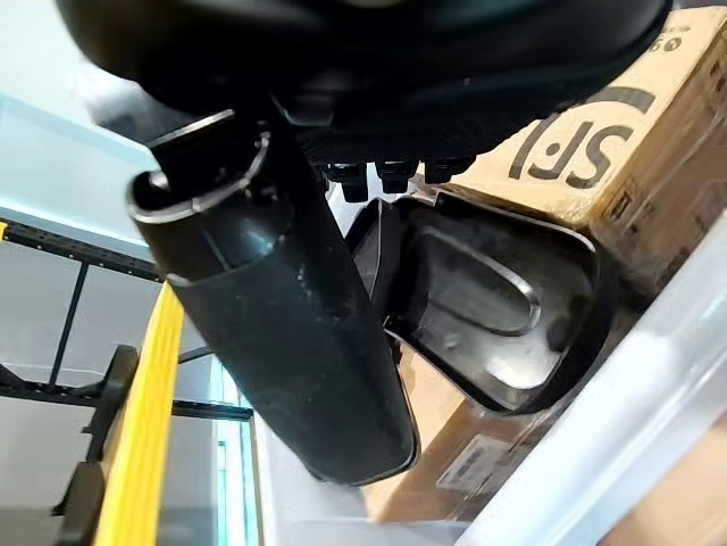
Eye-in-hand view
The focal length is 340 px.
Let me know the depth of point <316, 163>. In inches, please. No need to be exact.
Around 3 in.
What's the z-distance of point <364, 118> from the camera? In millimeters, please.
Around 58 mm.
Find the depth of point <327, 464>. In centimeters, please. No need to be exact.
Around 9 cm.
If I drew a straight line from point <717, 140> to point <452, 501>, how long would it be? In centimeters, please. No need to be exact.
Around 33 cm.
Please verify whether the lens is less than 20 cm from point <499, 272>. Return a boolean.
False
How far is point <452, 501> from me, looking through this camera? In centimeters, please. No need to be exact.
Around 30 cm.
